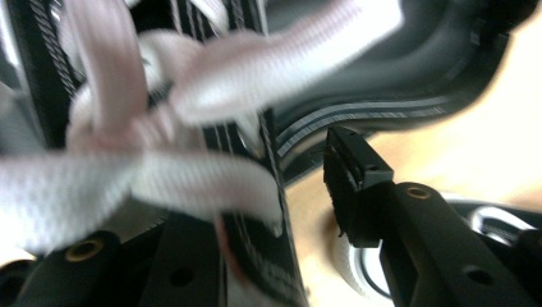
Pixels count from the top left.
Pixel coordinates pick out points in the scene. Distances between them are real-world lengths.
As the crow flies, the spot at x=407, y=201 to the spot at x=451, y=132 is 232 millimeters.
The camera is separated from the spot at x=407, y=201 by 68 millimeters.
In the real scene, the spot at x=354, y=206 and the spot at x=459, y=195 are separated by 216 millimeters, point to point.
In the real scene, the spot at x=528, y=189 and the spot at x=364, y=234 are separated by 255 millimeters, point to point.
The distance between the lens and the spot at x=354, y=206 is 80 millimeters.
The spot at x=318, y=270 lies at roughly 231 millimeters from the camera.
